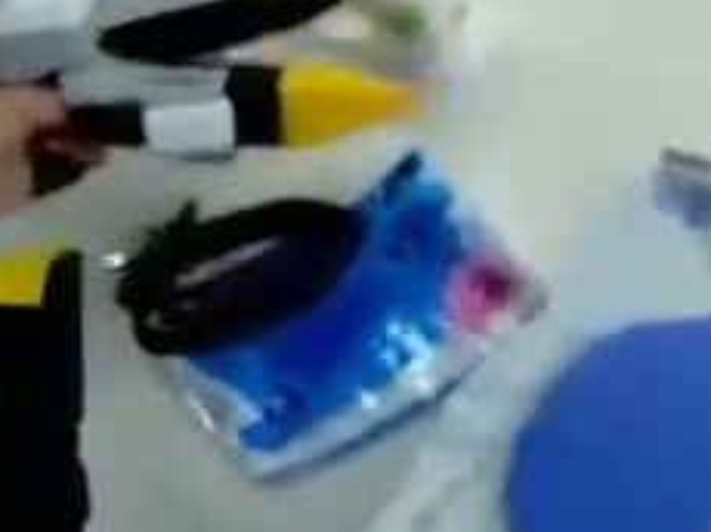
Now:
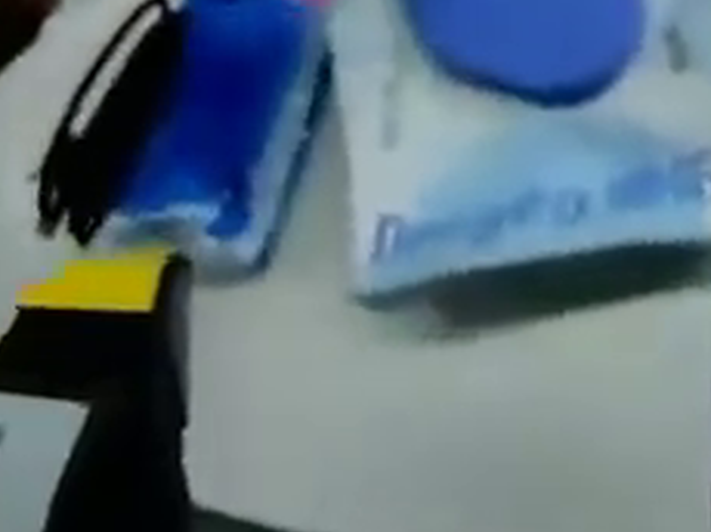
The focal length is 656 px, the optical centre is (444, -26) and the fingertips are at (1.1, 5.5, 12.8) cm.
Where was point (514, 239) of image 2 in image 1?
out of view
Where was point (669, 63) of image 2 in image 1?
out of view
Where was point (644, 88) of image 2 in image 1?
out of view
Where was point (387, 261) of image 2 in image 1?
out of view
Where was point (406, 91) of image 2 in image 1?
[465, 496]
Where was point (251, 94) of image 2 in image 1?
[361, 351]
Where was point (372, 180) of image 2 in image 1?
out of view
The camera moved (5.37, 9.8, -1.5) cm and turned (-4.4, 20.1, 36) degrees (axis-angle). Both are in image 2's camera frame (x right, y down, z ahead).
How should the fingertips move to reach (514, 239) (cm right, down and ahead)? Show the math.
Same point in image 1: out of view, so can't triangulate
Depth: about 13.7 cm
Right of the camera: about 1.5 cm
Down from the camera: about 5.9 cm
From the fingertips = (right, down, depth) - fingertips = (1.5, 5.9, 13.7) - (1.1, 5.5, 12.8) = (0.4, 0.4, 0.9) cm
Between the fingers? maybe
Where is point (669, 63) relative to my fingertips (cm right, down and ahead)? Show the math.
Same point in image 1: out of view, so can't triangulate
Depth: about 15.7 cm
Right of the camera: about 5.6 cm
Down from the camera: about 2.2 cm
From the fingertips = (right, down, depth) - fingertips = (5.6, 2.2, 15.7) - (1.1, 5.5, 12.8) = (4.5, -3.3, 2.9) cm
Between the fingers? no
